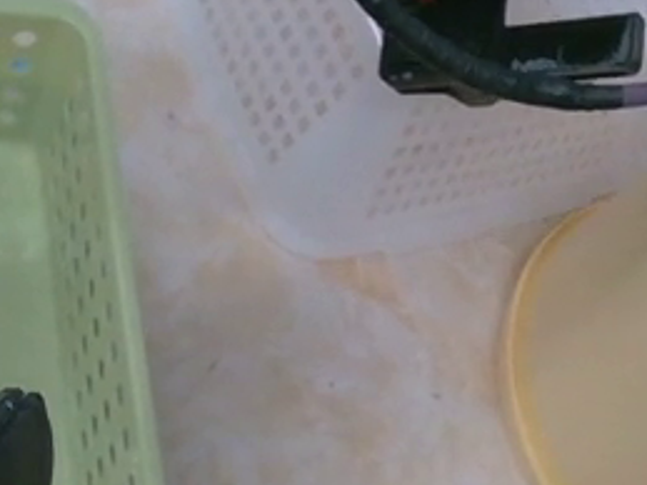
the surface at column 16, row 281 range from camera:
0.46 m
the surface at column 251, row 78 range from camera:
0.53 m
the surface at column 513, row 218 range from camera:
0.59 m
